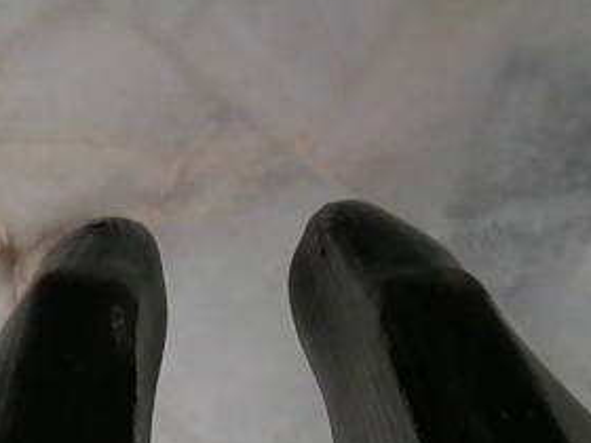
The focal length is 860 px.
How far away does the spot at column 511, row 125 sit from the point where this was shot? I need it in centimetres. 72.4
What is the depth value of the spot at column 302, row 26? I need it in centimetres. 75.4
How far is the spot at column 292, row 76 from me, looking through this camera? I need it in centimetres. 74.0
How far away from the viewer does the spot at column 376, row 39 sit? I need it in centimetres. 74.9
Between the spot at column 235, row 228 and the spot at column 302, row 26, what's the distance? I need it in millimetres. 190
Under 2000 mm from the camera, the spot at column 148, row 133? Yes.
